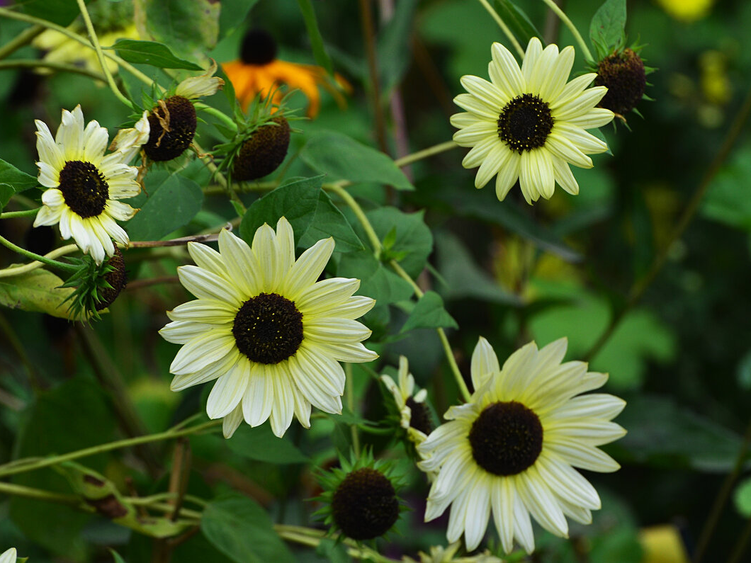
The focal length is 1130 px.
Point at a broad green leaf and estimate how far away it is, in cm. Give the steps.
Position in the image: (55, 436)
Edge pixels: (32, 560), (76, 377)
Apparent size = sqrt((76 - 32)**2 + (560 - 377)**2) = 188 px
Physical size ~ 9.0 cm
Distance from the camera = focal length * physical size / apparent size = 1130 * 9.0 / 188 = 54.1 cm
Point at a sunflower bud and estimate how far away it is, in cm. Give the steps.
Position in the image: (622, 81)
Edge pixels: (619, 114), (625, 49)
Apparent size = sqrt((625 - 619)**2 + (114 - 49)**2) = 65 px
Physical size ~ 2.4 cm
Distance from the camera = focal length * physical size / apparent size = 1130 * 2.4 / 65 = 41.7 cm
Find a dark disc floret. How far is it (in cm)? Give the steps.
Position in the image: (365, 504)
Edge pixels: (357, 539), (373, 469)
Apparent size = sqrt((373 - 357)**2 + (539 - 469)**2) = 72 px
Physical size ~ 2.6 cm
Distance from the camera = focal length * physical size / apparent size = 1130 * 2.6 / 72 = 40.8 cm
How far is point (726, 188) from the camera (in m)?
0.848
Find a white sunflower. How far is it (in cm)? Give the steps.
Position in the image: (266, 329)
Edge pixels: (224, 231), (306, 426)
Apparent size = sqrt((306 - 224)**2 + (426 - 231)**2) = 212 px
Physical size ~ 7.3 cm
Distance from the camera = focal length * physical size / apparent size = 1130 * 7.3 / 212 = 38.9 cm
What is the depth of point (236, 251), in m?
0.381
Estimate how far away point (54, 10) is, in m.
0.461
